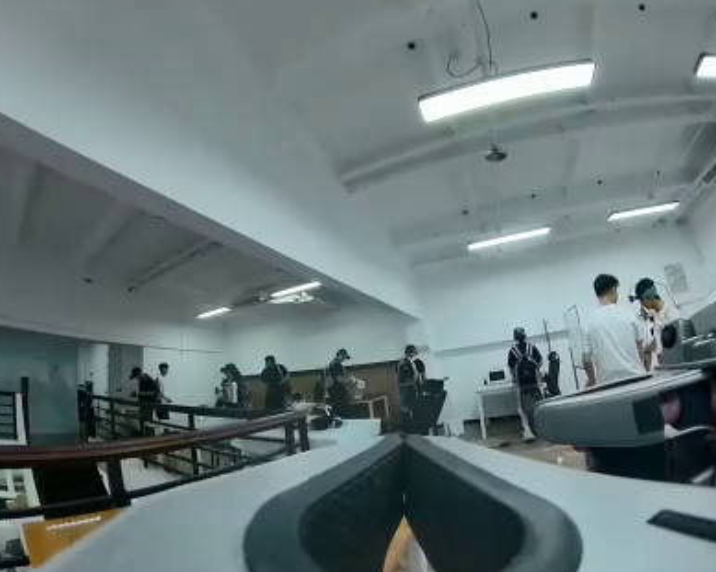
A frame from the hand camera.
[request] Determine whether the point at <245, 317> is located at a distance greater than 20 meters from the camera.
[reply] no
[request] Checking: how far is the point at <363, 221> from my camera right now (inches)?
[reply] 143.9
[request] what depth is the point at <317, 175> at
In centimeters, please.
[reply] 279.3
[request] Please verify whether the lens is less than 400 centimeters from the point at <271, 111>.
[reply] yes
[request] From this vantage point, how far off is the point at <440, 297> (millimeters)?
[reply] 5300
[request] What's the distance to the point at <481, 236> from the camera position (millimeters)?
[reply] 4160
